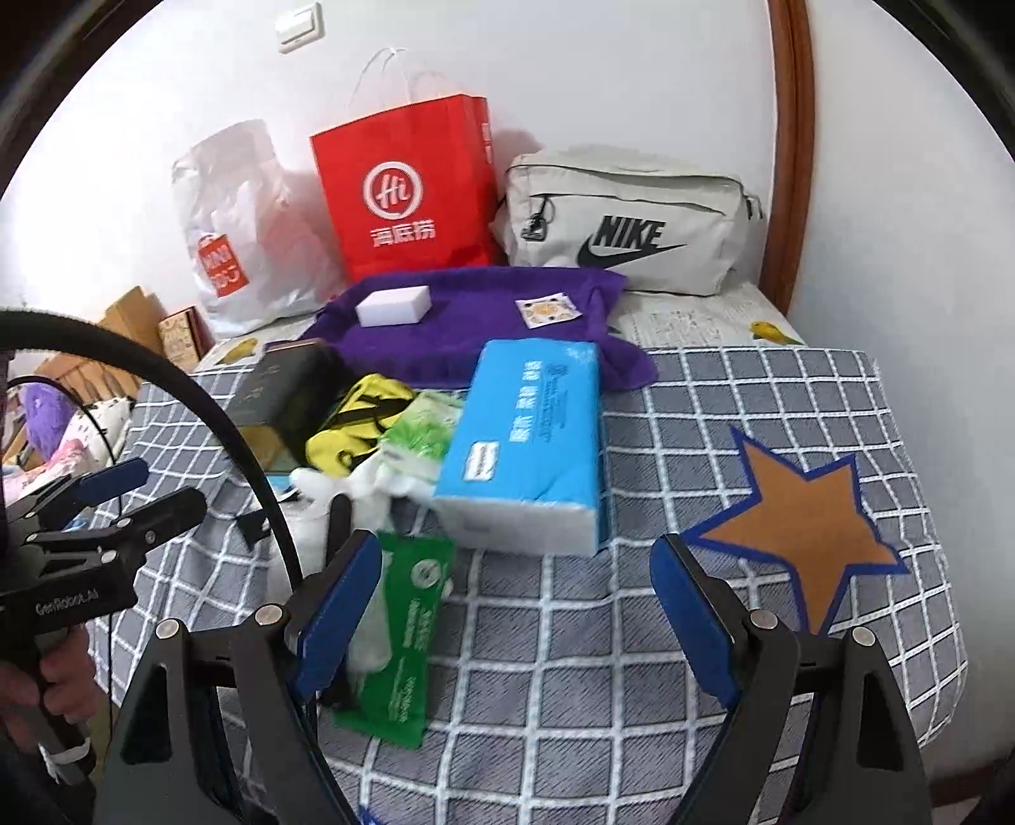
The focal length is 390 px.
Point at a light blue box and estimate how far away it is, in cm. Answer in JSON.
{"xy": [519, 474], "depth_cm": 20.6}
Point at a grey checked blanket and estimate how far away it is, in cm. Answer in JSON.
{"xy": [569, 709], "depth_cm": 15.7}
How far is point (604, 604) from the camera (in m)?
0.199
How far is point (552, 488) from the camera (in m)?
0.200
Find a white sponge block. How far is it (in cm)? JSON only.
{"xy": [386, 308], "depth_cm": 43.8}
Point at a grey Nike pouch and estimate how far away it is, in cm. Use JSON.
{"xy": [653, 219], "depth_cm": 41.9}
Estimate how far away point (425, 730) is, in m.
0.159
